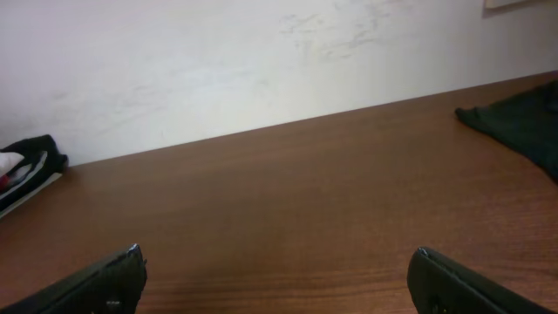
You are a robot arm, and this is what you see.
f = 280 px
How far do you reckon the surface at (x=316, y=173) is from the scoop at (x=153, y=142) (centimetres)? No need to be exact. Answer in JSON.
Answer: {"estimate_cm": null}
What's the range from the camera to the white wall at (x=218, y=60) (centimetres)? No need to be exact. Answer in JSON.
Answer: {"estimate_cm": 58}
At what distance from the camera does the surface at (x=241, y=129) appear (centimetres)? No need to be exact. Answer in JSON.
Answer: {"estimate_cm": 65}
